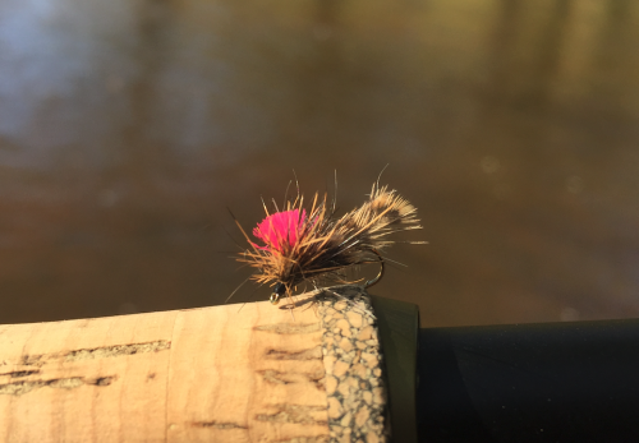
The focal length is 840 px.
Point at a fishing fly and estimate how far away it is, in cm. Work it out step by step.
Location: (323, 240)
Opposite edges: (239, 261), (415, 215)
Span in pixels = sqrt((415 - 239)^2 + (261 - 215)^2) = 182 px
True span: about 1.7 cm
Depth = focal length * true span / span in pixels = 840 * 1.7 / 182 = 7.8 cm
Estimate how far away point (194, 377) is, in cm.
6.6
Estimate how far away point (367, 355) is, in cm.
6.6
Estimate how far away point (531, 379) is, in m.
0.064
